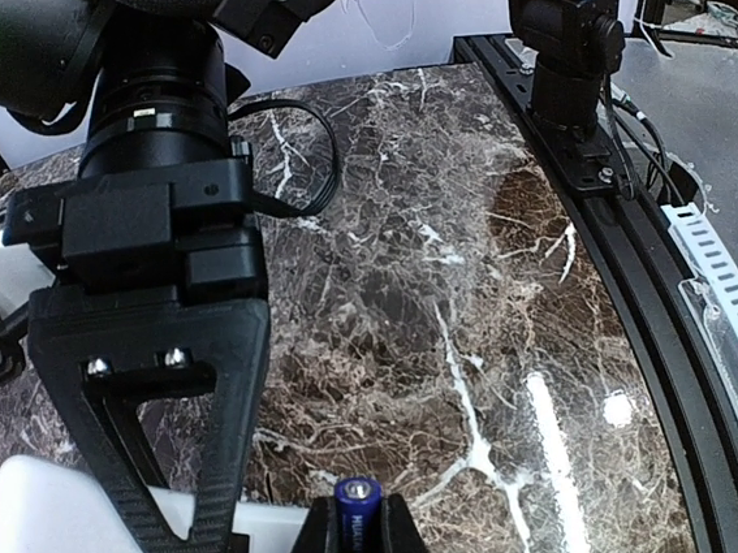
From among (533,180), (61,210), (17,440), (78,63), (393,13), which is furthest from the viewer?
(393,13)

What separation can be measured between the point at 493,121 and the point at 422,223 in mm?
150

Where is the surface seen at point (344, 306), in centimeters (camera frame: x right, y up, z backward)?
(-1.6, -1.9, -28.9)

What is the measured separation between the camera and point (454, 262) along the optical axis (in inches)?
11.85

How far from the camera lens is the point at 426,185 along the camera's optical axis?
34.9 centimetres

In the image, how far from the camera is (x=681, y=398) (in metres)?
0.221

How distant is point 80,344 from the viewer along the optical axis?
9.4 cm

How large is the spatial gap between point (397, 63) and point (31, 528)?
592mm

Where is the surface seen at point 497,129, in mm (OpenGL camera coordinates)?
(120, 136, -388)

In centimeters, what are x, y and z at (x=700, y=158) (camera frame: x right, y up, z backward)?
(32.2, 11.3, -34.0)

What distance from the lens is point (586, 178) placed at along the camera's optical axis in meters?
0.327

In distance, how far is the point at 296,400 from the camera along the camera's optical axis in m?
0.253

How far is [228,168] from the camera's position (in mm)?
98

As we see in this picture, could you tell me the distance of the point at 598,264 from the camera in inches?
11.28

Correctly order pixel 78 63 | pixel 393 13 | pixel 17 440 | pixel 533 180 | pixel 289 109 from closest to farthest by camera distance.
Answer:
pixel 78 63, pixel 17 440, pixel 533 180, pixel 289 109, pixel 393 13

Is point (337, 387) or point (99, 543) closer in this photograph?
point (99, 543)

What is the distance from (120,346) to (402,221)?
9.97 inches

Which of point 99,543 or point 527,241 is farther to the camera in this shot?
point 527,241

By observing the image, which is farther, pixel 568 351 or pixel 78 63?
pixel 568 351

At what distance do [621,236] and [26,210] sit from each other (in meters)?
0.347

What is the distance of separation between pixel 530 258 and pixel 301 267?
0.160 meters

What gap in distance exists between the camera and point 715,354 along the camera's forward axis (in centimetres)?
23.0

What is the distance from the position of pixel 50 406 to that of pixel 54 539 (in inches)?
8.84
